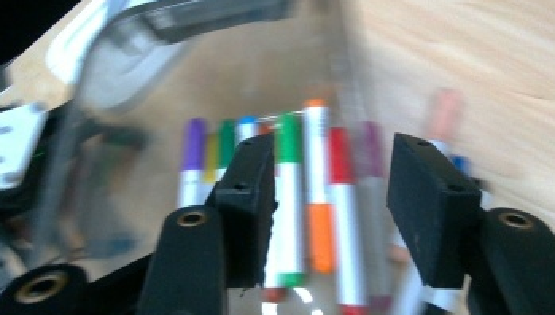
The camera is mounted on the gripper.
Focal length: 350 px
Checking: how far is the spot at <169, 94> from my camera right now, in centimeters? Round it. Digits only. 36
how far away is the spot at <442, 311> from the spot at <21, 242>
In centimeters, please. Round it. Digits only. 29
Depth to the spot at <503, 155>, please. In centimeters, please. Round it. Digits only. 24
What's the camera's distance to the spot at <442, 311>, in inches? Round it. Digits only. 8
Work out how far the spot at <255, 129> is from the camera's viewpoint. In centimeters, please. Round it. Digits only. 29
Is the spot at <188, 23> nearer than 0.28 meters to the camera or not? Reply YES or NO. YES
